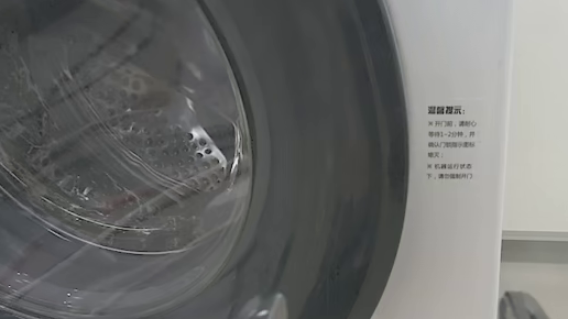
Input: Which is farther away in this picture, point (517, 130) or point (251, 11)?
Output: Given point (517, 130) and point (251, 11), the farther one from the lens is point (517, 130).
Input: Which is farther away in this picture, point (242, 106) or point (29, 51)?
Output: Given point (242, 106) and point (29, 51), the farther one from the lens is point (29, 51).
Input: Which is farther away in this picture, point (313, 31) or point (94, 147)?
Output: Given point (313, 31) and point (94, 147), the farther one from the lens is point (94, 147).
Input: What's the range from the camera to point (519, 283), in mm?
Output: The camera sees point (519, 283) at a depth of 975 millimetres.
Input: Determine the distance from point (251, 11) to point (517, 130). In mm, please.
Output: The segment joining point (251, 11) and point (517, 130) has a length of 723 millimetres.
